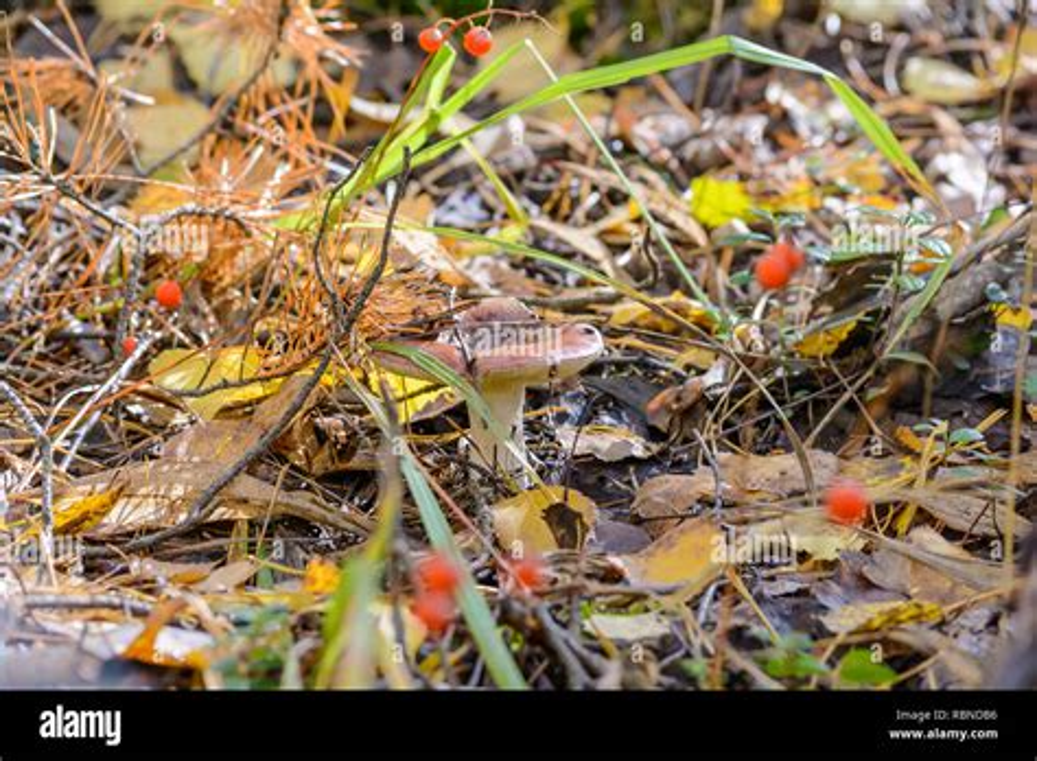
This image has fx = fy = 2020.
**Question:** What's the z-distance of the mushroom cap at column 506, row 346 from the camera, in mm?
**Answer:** 669mm.

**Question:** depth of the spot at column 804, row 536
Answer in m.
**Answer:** 0.664m.

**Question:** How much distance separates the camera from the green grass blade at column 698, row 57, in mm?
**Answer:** 665mm.

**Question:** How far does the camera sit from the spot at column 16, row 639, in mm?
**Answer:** 597mm.

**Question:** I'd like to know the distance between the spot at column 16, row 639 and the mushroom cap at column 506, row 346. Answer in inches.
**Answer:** 7.2in.

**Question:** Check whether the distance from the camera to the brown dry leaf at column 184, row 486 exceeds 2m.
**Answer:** No.

